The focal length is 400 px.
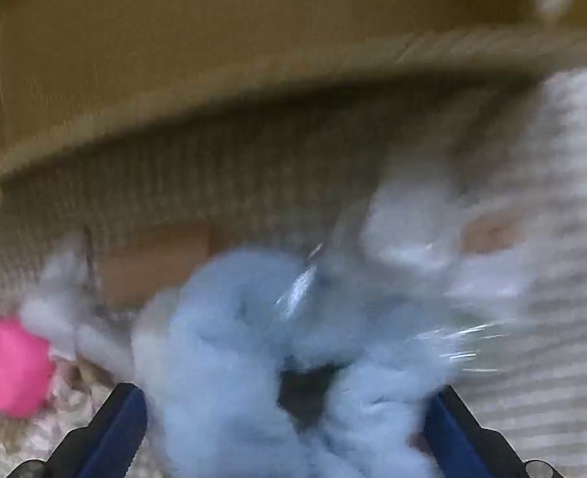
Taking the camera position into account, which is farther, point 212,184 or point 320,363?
point 212,184

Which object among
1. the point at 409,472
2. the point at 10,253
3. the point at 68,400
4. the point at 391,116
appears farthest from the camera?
the point at 10,253

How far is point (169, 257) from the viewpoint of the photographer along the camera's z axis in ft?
0.443

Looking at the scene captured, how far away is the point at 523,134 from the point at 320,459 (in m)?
0.106

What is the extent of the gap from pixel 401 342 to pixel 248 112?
0.285ft

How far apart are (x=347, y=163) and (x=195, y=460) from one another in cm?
9.2

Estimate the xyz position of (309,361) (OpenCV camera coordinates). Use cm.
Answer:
(0.4, 3.0, 9.5)

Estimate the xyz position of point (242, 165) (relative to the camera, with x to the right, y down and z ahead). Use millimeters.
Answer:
(-17, -24, 130)

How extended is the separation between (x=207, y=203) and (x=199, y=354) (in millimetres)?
61

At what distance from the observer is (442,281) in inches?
3.46

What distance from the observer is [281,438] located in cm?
8.5

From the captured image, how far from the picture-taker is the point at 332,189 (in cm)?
12.1

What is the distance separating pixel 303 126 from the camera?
0.123 metres

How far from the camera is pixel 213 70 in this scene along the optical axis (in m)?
0.149

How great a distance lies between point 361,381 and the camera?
0.090 m

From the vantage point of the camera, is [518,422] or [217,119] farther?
[217,119]

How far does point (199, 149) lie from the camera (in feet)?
0.441

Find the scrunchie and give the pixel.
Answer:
(290, 405)
